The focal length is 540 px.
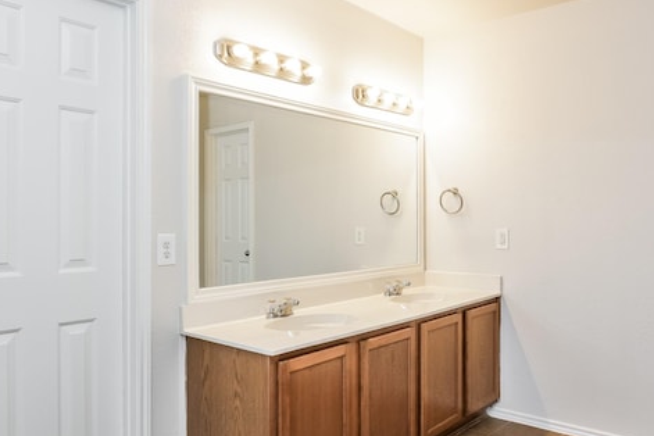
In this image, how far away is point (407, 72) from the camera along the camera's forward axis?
339 centimetres

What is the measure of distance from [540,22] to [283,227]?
72.4 inches

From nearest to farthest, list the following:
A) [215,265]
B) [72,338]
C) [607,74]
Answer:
[72,338], [215,265], [607,74]

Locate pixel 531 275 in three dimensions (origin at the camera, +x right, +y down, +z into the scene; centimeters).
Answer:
(117, 33, 302)

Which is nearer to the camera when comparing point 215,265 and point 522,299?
point 215,265

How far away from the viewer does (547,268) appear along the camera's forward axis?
296 cm

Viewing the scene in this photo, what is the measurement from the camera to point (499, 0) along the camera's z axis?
287cm

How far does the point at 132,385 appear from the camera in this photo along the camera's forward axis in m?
2.05

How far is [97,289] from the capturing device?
2.02 meters

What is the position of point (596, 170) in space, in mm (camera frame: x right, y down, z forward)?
(1424, -253, 2787)

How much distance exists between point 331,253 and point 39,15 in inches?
64.1

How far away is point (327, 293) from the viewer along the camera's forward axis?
2764 millimetres

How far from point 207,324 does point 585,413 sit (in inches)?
81.2

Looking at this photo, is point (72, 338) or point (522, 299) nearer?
point (72, 338)

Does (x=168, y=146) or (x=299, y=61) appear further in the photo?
(x=299, y=61)

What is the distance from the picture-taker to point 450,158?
337 cm

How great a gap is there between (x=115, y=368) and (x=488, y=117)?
2.38 metres

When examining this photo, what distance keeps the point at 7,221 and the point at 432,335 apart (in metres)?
1.82

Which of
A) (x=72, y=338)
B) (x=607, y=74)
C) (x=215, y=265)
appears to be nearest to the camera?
(x=72, y=338)

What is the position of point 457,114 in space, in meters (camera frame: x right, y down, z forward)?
(0.81, -0.64, 3.34)

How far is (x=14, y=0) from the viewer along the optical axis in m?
1.83

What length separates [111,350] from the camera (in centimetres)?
205

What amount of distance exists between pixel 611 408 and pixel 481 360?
2.30ft
